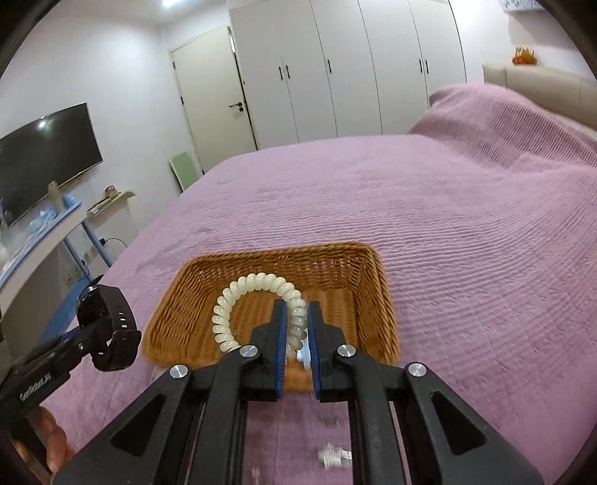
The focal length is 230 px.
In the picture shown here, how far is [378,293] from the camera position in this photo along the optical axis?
232 mm

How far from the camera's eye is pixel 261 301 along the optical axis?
32.7cm

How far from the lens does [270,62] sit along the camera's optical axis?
147.5 centimetres

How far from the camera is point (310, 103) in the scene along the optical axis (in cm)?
169.3

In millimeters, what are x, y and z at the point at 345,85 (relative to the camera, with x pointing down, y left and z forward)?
(-1382, -407, 1556)

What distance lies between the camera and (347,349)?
3.09 inches

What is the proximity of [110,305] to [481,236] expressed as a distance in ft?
1.86

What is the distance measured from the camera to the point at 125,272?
47.7cm

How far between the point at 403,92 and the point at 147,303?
222.3cm

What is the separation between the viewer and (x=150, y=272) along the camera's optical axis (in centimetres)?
45.2

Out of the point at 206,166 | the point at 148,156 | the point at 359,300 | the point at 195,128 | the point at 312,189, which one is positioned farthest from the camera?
the point at 206,166

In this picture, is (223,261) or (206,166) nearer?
(223,261)

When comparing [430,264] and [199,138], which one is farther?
[199,138]

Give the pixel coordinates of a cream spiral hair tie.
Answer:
[239,295]

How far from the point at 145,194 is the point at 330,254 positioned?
2182 mm

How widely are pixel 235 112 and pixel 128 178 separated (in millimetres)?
1393

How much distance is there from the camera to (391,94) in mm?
1542

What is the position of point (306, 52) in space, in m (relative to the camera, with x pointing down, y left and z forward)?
(-1.641, -0.079, 1.395)
